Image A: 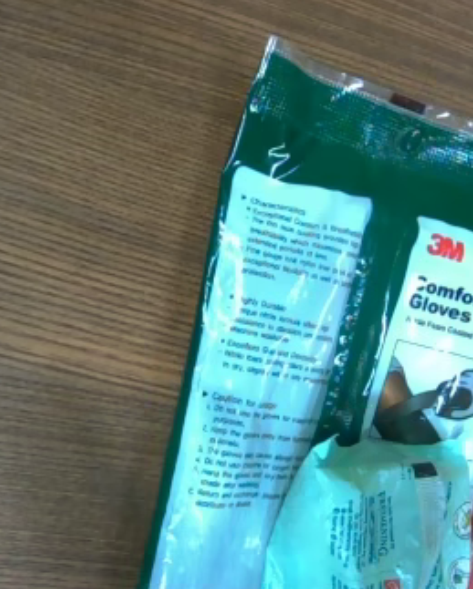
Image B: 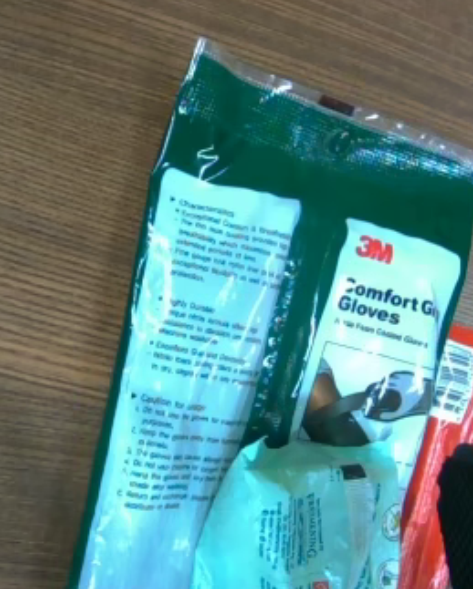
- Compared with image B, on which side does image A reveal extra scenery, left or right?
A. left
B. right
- A.
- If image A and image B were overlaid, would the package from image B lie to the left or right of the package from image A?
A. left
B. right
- A.
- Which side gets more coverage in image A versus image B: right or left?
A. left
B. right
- A.
